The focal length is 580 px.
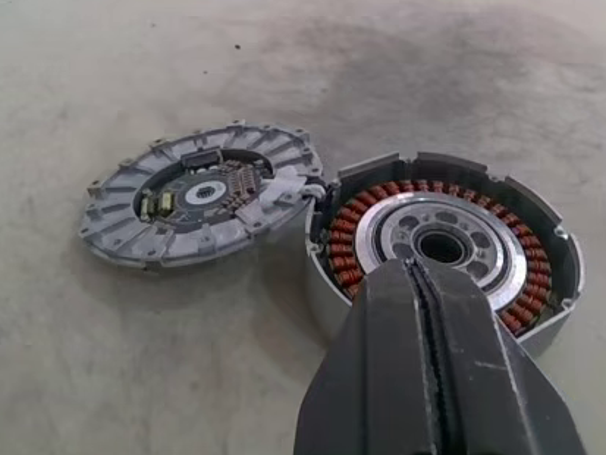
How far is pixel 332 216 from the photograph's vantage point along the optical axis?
0.685 feet

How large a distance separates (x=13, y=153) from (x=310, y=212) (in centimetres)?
13.5

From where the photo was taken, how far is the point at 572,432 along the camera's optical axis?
61 millimetres

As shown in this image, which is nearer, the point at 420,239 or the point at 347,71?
the point at 420,239

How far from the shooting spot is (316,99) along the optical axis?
11.42 inches

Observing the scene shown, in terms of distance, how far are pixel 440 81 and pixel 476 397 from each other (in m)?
0.274

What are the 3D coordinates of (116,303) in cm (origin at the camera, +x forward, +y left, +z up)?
(19.2, 6.0, -2.5)

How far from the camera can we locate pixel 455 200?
0.664ft

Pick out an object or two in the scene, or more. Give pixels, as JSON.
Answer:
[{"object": "motor housing", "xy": [440, 248]}]

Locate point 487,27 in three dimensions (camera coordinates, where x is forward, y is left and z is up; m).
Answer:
(0.365, -0.118, 0.129)

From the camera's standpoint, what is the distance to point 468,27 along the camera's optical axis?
363mm

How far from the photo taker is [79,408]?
0.541 feet

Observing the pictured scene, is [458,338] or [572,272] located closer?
[458,338]

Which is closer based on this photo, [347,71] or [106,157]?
[106,157]

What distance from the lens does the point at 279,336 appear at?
7.34 inches

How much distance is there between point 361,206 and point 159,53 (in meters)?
0.171

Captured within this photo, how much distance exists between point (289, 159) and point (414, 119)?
0.306ft

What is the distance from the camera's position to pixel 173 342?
0.599 ft
